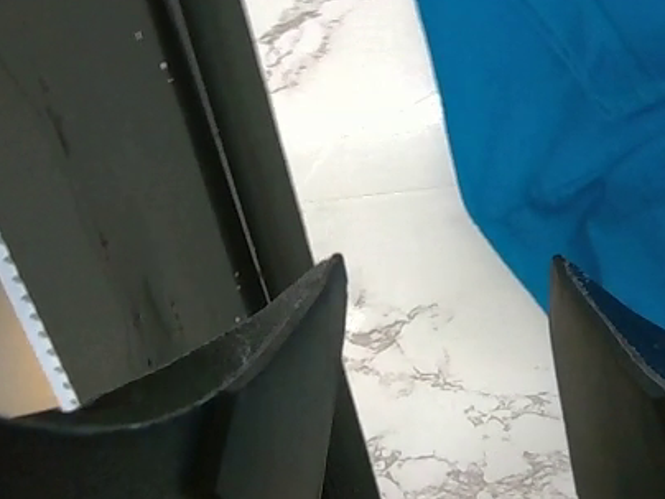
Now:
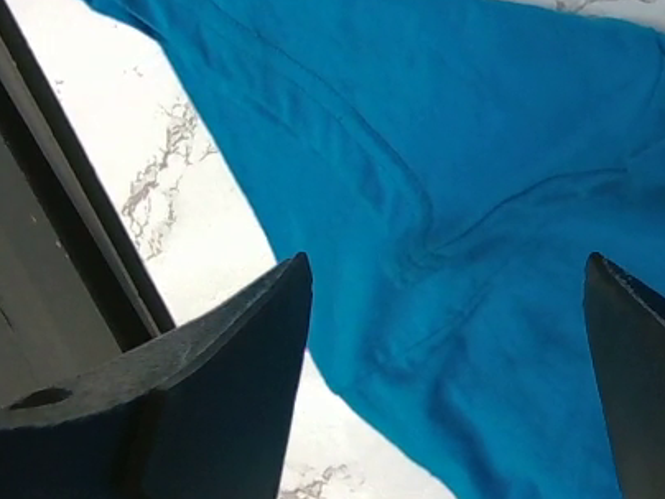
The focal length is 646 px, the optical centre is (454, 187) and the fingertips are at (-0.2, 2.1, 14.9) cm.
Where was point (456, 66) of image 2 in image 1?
out of view
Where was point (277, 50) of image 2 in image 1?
out of view
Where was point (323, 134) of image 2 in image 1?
out of view
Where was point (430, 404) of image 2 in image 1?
[573, 234]
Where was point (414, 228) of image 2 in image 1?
[616, 77]
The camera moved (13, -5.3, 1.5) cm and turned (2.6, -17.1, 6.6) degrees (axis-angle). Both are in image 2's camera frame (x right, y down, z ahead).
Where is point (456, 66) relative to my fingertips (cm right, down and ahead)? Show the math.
Same point in image 1: out of view, so can't triangulate
Depth by eye ≈ 17.7 cm
Right of the camera = (x − centre x) × depth / focal length = (456 − 454) × 17.7 / 646 = 0.1 cm
Down from the camera = (y − centre y) × depth / focal length = (66 − 187) × 17.7 / 646 = -3.3 cm
Offset = (right, down, depth) − fingertips = (0.1, -3.3, 17.7) − (-0.2, 2.1, 14.9) = (0.3, -5.4, 2.8) cm
Would closing now pinch that exact spot? no
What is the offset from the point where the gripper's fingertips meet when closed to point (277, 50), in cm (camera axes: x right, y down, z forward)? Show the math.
Same point in image 1: out of view, so can't triangulate
Depth by eye ≈ 19.8 cm
Right of the camera = (x − centre x) × depth / focal length = (277 − 454) × 19.8 / 646 = -5.4 cm
Down from the camera = (y − centre y) × depth / focal length = (50 − 187) × 19.8 / 646 = -4.2 cm
Offset = (right, down, depth) − fingertips = (-5.4, -4.2, 19.8) − (-0.2, 2.1, 14.9) = (-5.2, -6.3, 4.9) cm
Would closing now pinch that exact spot? no
